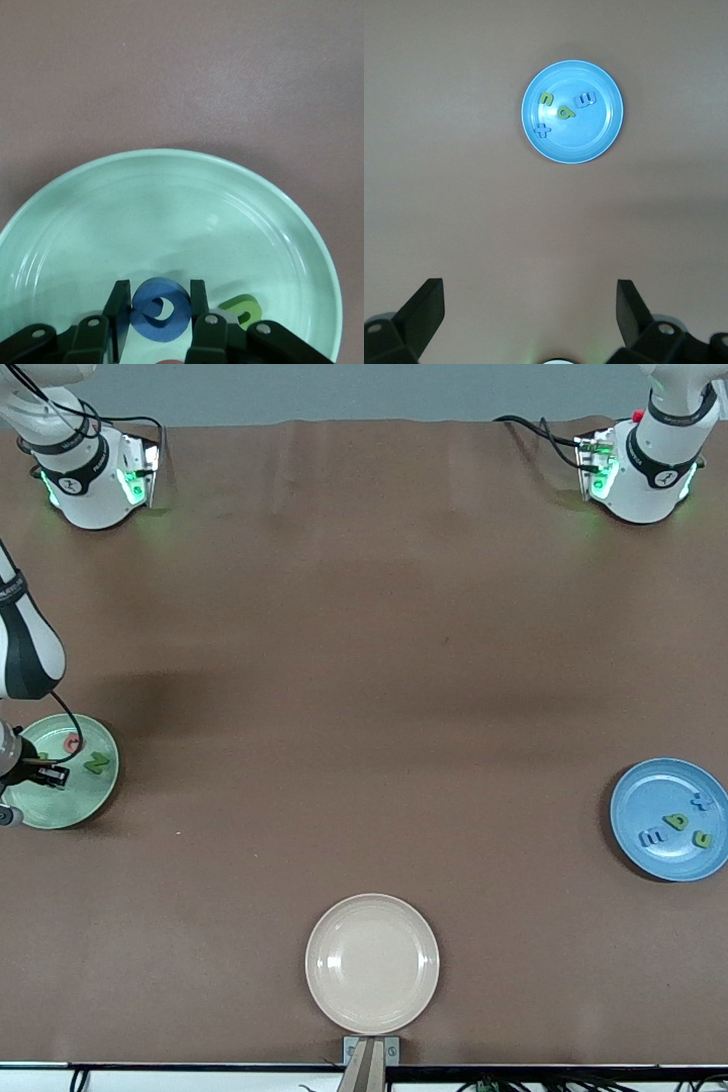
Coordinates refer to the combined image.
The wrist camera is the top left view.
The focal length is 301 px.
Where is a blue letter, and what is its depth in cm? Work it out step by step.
Pixel: (160, 310)
Opposite edges: (150, 339), (171, 280)
Size in the image = sqrt((171 - 150)^2 + (339 - 280)^2) = 63 px
True size: about 3.2 cm
Depth = focal length * true size / size in the image = 301 * 3.2 / 63 = 15.3 cm
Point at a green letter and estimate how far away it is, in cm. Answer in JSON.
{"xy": [242, 310], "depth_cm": 17.8}
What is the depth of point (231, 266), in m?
0.18
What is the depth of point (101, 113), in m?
0.17
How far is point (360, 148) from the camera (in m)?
0.17
